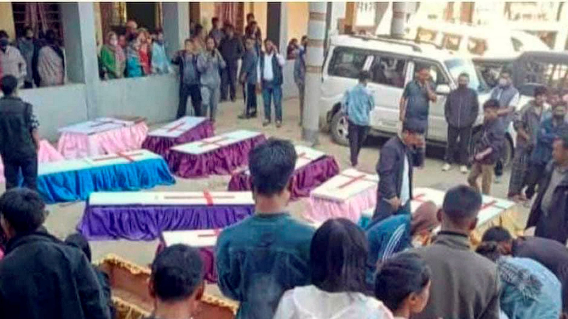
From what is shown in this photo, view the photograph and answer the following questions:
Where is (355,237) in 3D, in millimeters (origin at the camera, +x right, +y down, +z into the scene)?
(251, 272, 2221)

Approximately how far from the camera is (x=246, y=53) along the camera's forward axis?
1230cm

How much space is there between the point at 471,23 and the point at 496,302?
811 inches

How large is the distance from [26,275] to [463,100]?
749 cm

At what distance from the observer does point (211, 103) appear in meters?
12.0

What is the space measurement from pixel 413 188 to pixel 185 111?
579cm

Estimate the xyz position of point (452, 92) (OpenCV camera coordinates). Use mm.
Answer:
(2449, -981, 9273)

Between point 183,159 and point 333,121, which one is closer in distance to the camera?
point 183,159

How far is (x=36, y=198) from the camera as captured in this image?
122 inches

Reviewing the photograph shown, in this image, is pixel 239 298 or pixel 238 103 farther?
pixel 238 103

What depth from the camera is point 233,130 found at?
11992 mm

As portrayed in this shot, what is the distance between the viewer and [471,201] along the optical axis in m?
2.97

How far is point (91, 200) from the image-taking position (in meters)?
6.91

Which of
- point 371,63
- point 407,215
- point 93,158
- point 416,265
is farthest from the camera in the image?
point 371,63

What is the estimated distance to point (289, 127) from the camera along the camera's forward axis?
12461 millimetres

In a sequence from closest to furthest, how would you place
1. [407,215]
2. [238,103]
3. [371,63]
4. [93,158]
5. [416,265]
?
[416,265], [407,215], [93,158], [371,63], [238,103]

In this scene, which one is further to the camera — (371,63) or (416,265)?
(371,63)

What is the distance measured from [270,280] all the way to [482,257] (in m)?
1.02

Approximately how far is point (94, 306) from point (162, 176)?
582 cm

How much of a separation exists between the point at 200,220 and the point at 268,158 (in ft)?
15.1

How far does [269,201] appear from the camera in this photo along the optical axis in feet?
8.04

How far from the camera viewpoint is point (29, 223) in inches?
117

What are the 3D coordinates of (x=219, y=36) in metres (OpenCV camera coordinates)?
(-1.43, -2.70, 13.98)
